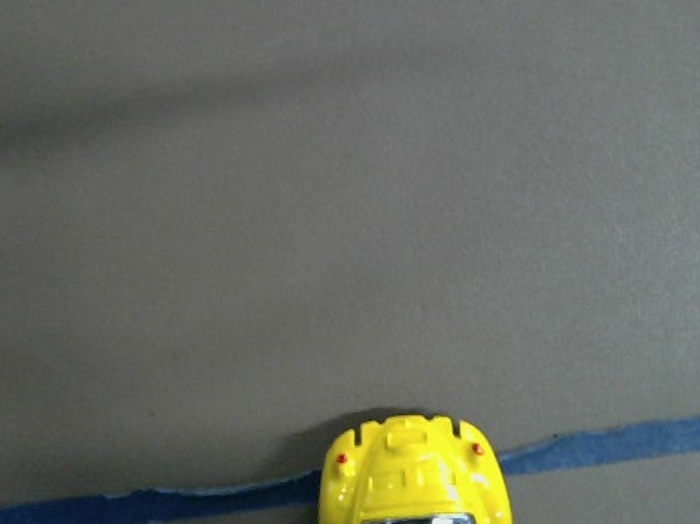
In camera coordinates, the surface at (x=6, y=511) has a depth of 18.7 cm.
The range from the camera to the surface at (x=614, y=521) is 18.3 cm.
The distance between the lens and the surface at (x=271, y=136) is 17.8 cm.
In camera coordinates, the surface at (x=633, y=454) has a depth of 18.2 cm.
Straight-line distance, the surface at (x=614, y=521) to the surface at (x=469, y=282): 7.5 cm.
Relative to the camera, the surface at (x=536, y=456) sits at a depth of 18.2 cm.
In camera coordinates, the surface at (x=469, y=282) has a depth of 18.0 cm.
